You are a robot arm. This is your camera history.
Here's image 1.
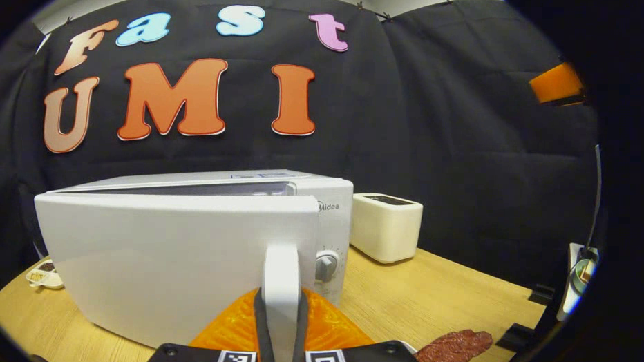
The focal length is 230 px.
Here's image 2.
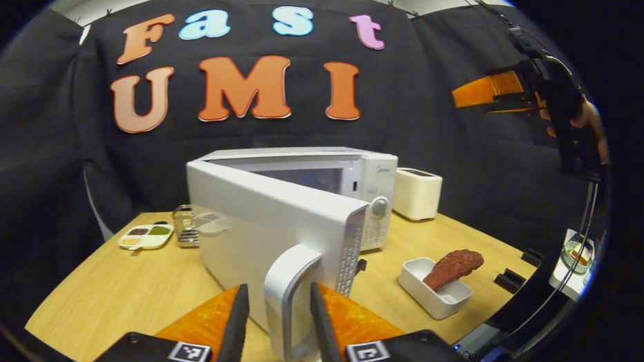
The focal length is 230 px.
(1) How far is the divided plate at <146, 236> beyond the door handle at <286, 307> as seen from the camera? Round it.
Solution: I'd say 0.35 metres.
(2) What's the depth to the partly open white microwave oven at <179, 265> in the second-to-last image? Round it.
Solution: Around 0.12 metres.
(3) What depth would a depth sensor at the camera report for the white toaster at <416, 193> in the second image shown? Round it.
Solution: Roughly 0.68 metres from the viewpoint.
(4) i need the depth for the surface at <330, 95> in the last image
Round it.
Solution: Close to 0.91 metres.
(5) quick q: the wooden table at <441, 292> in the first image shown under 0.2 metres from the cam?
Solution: No
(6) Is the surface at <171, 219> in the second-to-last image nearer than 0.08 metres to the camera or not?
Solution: No
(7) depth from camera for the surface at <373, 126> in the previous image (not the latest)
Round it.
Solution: Depth: 0.91 metres.
